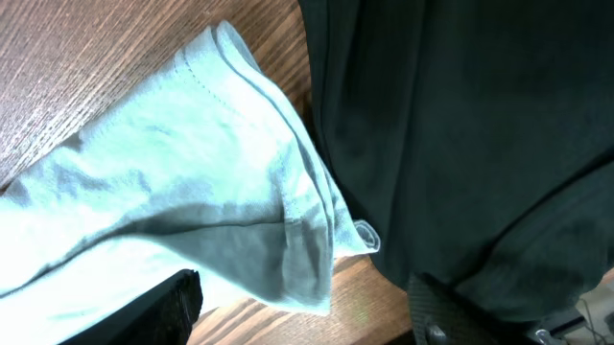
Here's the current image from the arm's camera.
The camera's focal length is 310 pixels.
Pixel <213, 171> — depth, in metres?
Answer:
0.168 metres from the camera.
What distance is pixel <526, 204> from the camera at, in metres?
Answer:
Roughly 0.191 metres.
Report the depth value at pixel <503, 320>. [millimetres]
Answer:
202 millimetres from the camera.
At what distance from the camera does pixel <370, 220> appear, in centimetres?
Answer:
Looks like 17.9 centimetres.
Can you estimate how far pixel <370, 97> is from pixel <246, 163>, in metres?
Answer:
roughly 0.072 metres
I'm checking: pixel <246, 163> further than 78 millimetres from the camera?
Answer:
Yes.
